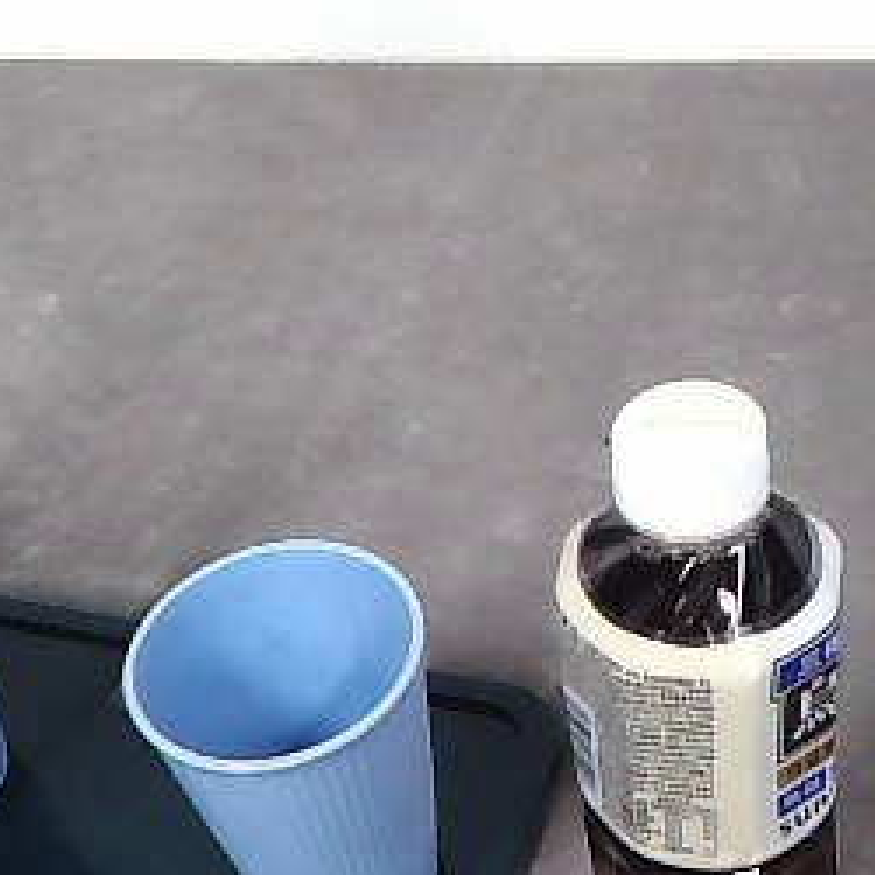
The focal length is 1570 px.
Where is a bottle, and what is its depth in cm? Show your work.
Position in the image: (705, 582)
Endpoints: (568, 724), (834, 724)
Span in the image = 834 - 568 = 266 px
Physical span ≈ 5.8 cm
Distance from the camera = focal length * physical span / span in the image = 1570 * 5.8 / 266 = 34.2 cm
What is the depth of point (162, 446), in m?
0.653
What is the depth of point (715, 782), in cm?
34.1
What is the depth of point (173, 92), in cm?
84.5
